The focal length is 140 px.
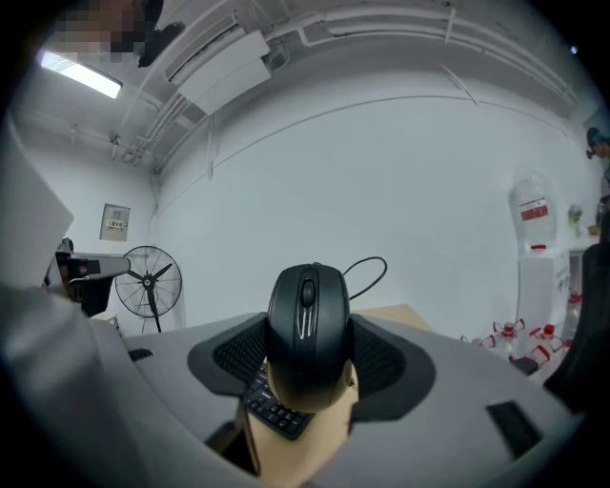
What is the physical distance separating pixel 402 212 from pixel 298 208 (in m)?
0.589

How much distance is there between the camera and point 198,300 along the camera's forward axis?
1154mm

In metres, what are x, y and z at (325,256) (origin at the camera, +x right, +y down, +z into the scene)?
(0.097, 0.073, 0.788)

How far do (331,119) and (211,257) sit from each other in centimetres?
145.3

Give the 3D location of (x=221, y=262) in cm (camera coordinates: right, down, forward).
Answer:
(-69.6, 15.3, 105.4)

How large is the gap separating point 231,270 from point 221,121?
188.5cm

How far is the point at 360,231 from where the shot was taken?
2.415 feet

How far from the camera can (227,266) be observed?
1029 millimetres

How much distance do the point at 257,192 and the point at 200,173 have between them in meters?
0.972

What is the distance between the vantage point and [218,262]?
1.066 meters

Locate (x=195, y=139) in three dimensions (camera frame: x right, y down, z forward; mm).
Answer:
(-1570, -1458, 1446)

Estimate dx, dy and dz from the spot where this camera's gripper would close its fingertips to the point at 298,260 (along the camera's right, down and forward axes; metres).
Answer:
(-0.047, 0.047, 0.731)

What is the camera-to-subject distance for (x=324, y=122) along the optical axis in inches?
33.70

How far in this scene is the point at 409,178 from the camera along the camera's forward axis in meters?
0.662

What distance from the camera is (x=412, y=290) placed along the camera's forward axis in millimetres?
625

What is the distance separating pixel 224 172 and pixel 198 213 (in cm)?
48.6

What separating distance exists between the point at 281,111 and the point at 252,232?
1.132m

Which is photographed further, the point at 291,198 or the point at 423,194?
the point at 291,198

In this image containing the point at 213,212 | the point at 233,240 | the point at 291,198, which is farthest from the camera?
the point at 213,212

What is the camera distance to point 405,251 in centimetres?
65.4

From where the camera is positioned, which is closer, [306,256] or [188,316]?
[306,256]

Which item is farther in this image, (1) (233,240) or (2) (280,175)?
(1) (233,240)

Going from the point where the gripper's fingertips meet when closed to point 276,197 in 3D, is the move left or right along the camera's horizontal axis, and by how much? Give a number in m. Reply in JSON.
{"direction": "left", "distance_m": 0.200}

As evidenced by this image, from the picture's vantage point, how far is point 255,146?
1042 mm

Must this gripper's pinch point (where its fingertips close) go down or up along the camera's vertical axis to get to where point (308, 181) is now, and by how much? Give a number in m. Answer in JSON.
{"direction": "up", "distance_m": 0.441}

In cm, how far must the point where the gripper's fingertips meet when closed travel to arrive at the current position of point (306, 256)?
71.8

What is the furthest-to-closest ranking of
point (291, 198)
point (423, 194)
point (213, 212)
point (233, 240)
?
point (213, 212) > point (233, 240) > point (291, 198) > point (423, 194)
